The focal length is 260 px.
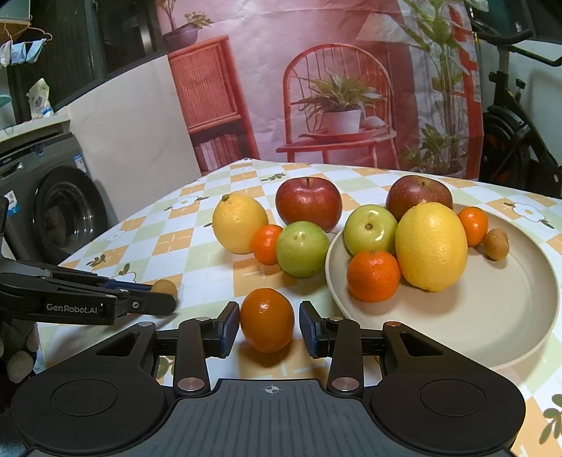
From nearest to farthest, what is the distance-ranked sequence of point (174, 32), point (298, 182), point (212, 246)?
point (298, 182) < point (212, 246) < point (174, 32)

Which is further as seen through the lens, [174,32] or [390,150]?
[390,150]

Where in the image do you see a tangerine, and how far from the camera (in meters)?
(267, 319), 0.138 meters

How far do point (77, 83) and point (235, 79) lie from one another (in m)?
1.044

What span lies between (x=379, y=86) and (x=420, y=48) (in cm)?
27.2

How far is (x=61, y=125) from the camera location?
88.9 centimetres

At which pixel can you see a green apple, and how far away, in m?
[301,248], 0.194 m

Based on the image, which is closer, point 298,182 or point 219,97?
point 298,182

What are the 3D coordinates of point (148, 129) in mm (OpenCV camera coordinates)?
(-564, -537, 1036)

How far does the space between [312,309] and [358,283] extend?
0.055m

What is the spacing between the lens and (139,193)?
1180 mm

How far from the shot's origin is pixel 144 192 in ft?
3.869

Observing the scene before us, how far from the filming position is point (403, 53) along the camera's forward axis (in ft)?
2.197

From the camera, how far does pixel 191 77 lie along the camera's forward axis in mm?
692

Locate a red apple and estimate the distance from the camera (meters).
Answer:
(308, 202), 0.242 meters

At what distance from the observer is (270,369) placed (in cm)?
15.3

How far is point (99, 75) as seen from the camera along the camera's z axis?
93.5 cm

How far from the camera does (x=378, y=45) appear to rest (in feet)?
2.161

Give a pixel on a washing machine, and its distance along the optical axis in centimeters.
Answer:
(52, 210), 85.6 centimeters

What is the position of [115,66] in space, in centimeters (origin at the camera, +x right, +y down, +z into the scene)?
(-81.3, -94.2, 95.2)

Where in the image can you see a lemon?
[432, 246]

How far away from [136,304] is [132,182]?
3.885 feet

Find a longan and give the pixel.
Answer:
(496,244)
